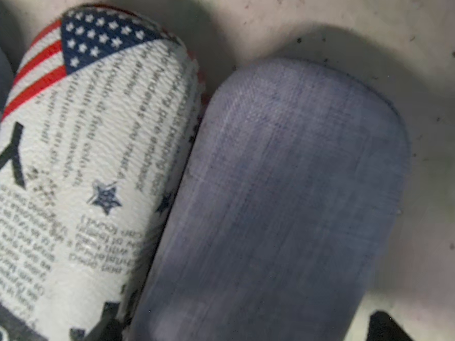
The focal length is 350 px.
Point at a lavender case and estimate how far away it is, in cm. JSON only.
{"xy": [271, 211], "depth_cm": 8.9}
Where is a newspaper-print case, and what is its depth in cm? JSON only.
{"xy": [86, 186], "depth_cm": 9.3}
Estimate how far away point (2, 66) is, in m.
0.114
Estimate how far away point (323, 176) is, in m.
0.089
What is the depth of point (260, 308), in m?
0.091
